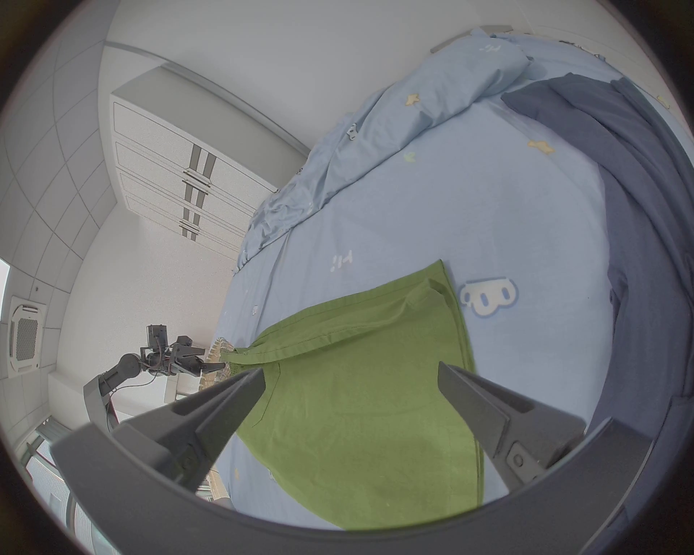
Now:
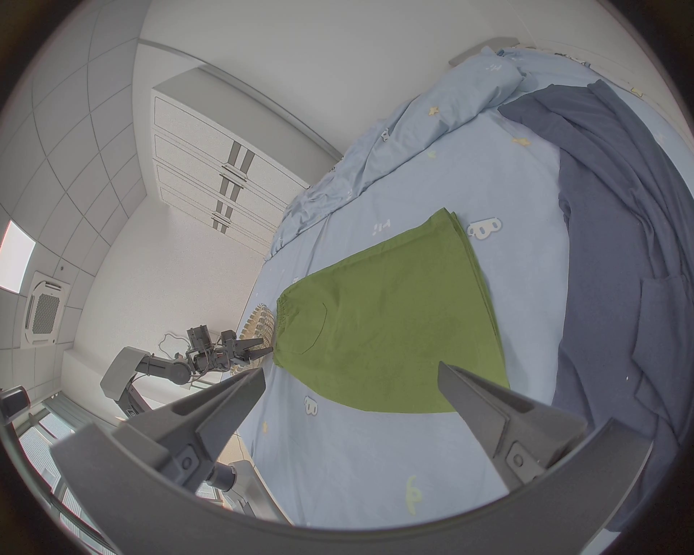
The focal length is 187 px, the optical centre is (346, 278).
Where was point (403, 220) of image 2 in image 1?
[368, 256]
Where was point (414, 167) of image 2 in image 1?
[386, 174]
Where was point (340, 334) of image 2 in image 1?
[288, 415]
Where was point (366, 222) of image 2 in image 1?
[325, 250]
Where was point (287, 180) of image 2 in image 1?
[253, 184]
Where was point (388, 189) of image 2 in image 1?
[352, 205]
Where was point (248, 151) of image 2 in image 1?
[209, 154]
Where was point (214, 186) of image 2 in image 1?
[178, 192]
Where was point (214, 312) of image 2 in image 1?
[192, 323]
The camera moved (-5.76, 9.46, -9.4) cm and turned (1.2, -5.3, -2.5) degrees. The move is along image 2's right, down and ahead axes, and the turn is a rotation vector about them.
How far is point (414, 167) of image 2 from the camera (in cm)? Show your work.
Match in image 1: (386, 174)
Lens distortion: too large to triangulate
Depth by eye ≈ 42.5 cm
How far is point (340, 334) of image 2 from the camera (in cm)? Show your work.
Match in image 1: (288, 415)
Lens distortion: too large to triangulate
Depth by eye ≈ 31.2 cm
